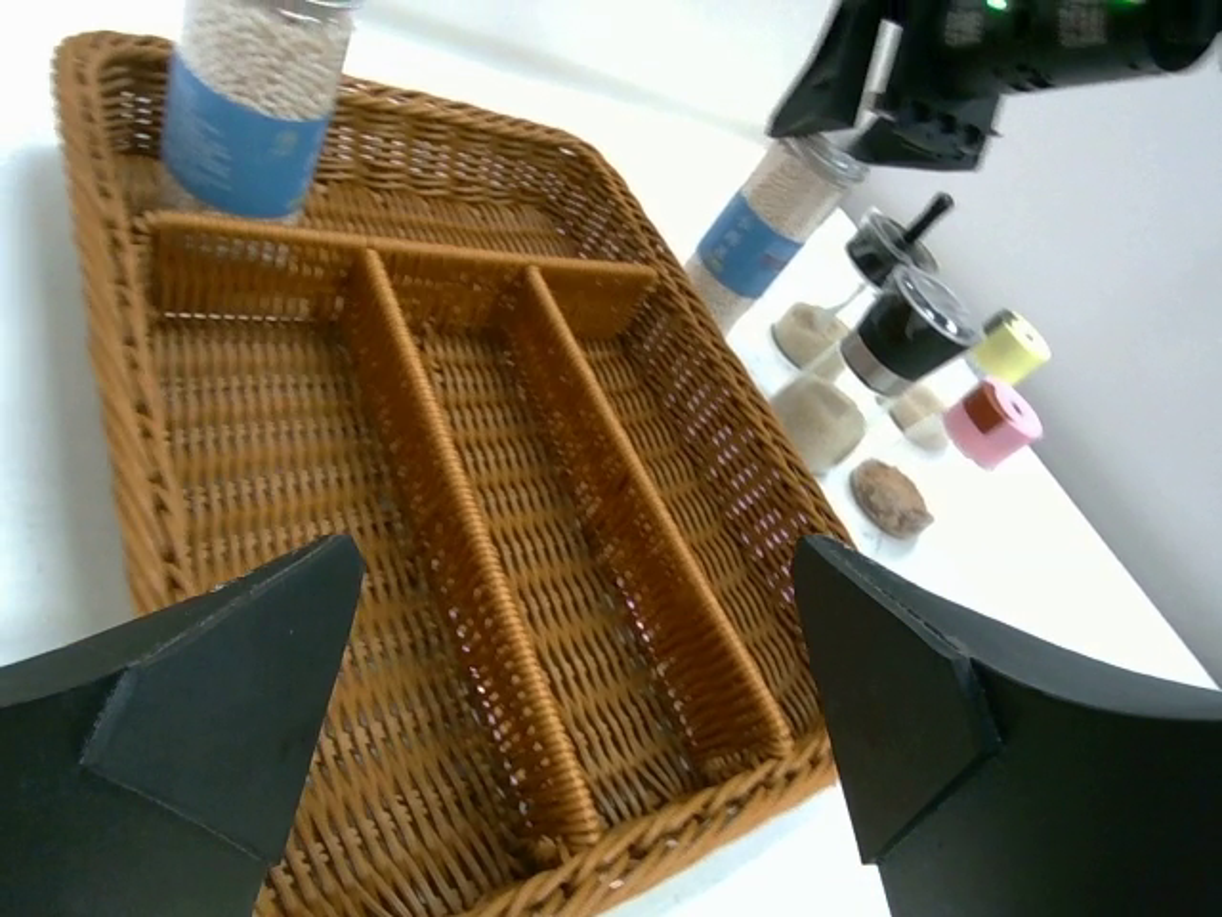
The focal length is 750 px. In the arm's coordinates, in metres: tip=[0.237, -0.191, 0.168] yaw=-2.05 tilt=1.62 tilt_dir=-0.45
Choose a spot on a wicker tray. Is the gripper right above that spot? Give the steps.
Wicker tray: at (468, 371)
Where the gripper would land: (372, 787)
Offset right in the picture ≈ 0.005 m
Offset up in the picture ≈ 0.207 m
Picture right, in the arm's axes = (cos(yaw), sin(yaw)) = (cos(-2.05), sin(-2.05)) = (-0.461, -0.887)
Picture up, in the arm's axes = (-sin(yaw), cos(yaw)) = (0.887, -0.461)
Move = offset right · picture right + offset up · picture up = 0.005 · (-0.461, -0.887) + 0.207 · (0.887, -0.461) = (0.181, -0.100) m
Target = tip + move = (0.237, -0.191) + (0.181, -0.100) = (0.418, -0.291) m
Length of the move = √(0.181² + (-0.100)²) = 0.207 m
Lined up (within 0.02 m)? 0.207 ≥ 0.02, so no
